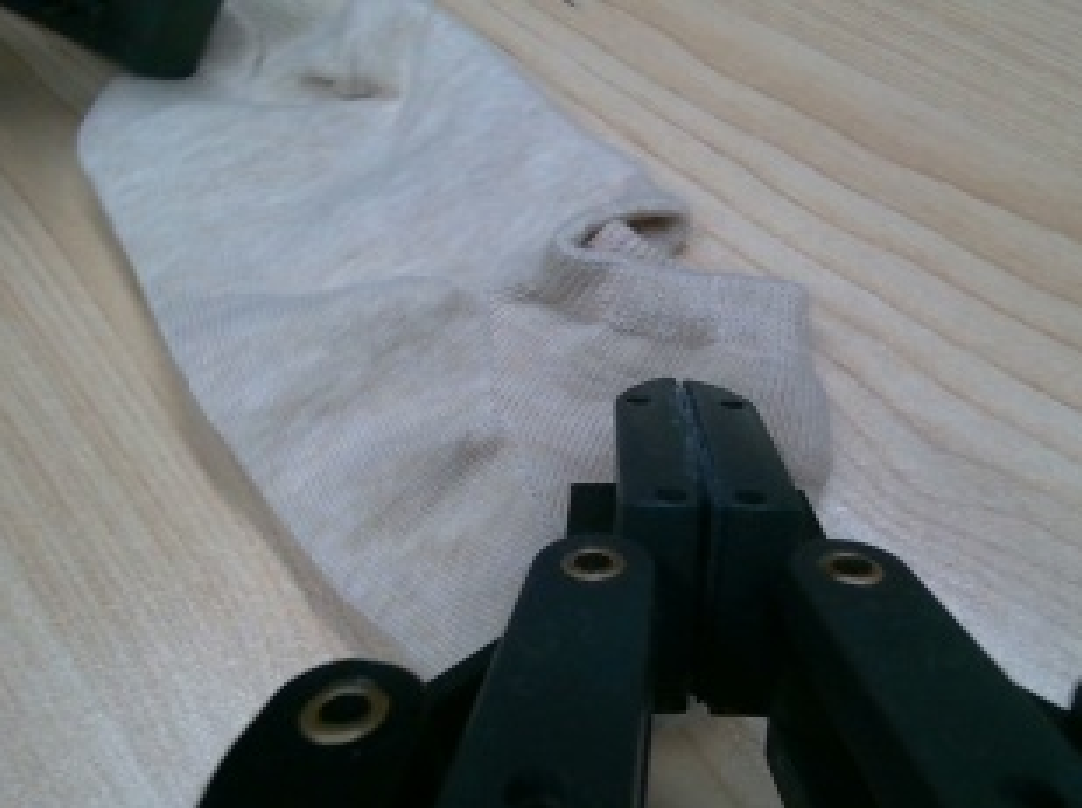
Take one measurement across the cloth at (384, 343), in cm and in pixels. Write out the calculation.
Actual span ≈ 8.1 cm
Edges: (235, 451), (634, 165)
Span in the image = √((634 - 235)² + (451 - 165)²) = 491 px
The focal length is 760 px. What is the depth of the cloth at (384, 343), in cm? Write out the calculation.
Distance = focal length · actual span / span in the image = 760 · 8.1 / 491 = 12.5 cm
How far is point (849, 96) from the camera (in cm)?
15.6
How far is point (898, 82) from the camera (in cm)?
15.8
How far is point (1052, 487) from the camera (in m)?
0.112
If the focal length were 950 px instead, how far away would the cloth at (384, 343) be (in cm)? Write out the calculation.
Distance = focal length · actual span / span in the image = 950 · 8.1 / 491 = 15.7 cm
